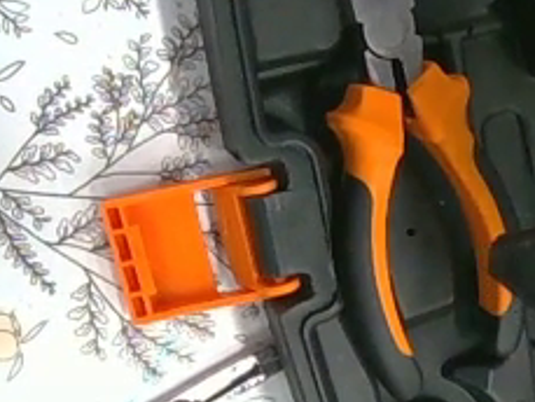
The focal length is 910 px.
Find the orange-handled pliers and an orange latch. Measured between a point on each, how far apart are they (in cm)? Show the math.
Orange-handled pliers: at (410, 94), depth ≈ 24.8 cm
Orange latch: at (162, 246), depth ≈ 25.5 cm
Gap in the image plane ≈ 8.0 cm
Depth gap = 25.5 - 24.8 = 0.7 cm
Total distance = sqrt(gap in the image plane^2 + depth gap^2) = sqrt(8.0^2 + 0.7^2) = 8.0 cm
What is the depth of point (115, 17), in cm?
24.5
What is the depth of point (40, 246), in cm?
24.8
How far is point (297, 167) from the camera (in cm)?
23.9
